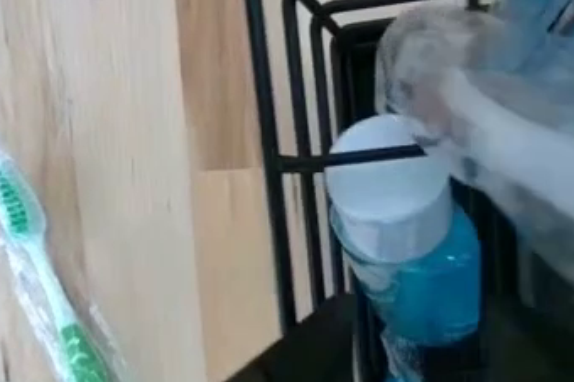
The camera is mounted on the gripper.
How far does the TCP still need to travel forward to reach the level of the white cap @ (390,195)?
~0.009 metres
